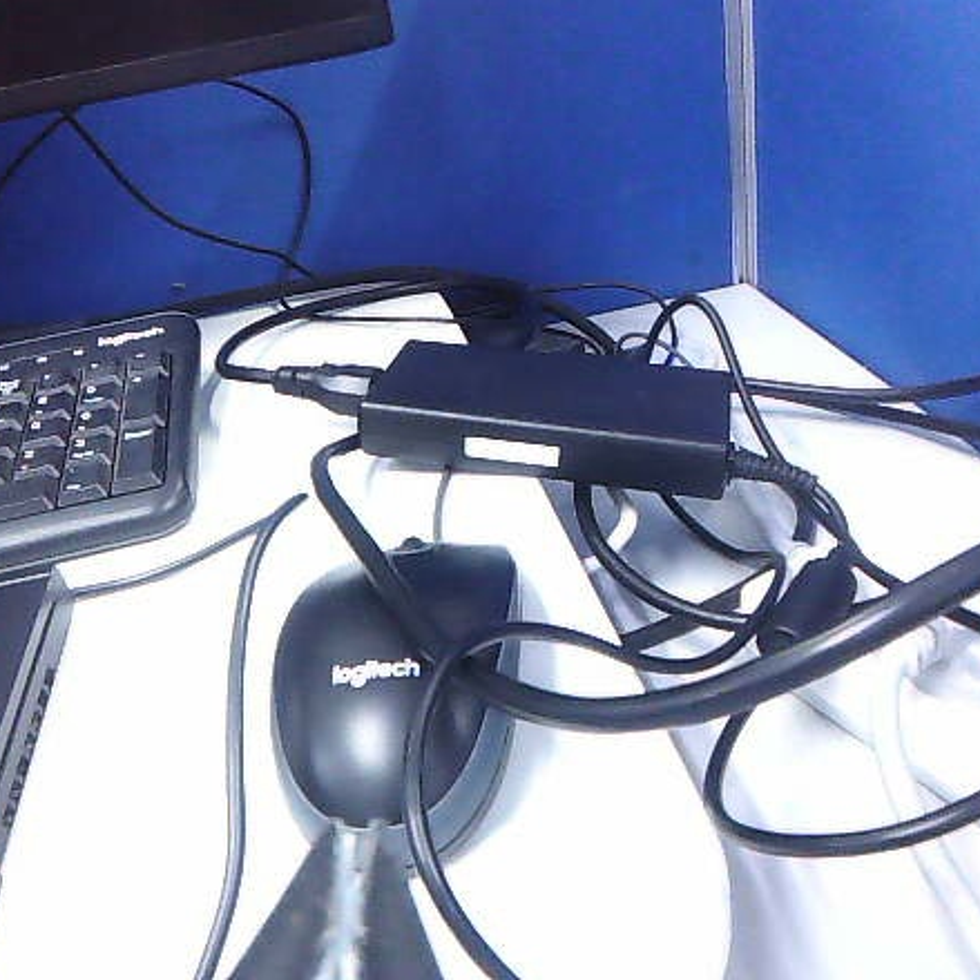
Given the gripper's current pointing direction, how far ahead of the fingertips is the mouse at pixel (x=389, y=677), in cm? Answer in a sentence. The approach-axis offset between the TCP and the mouse at pixel (x=389, y=677) is 11 cm.
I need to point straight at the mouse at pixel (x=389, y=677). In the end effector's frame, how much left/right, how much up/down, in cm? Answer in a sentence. The sideways and vertical offset from the gripper's axis to the mouse at pixel (x=389, y=677) is 1 cm to the left and 8 cm down.
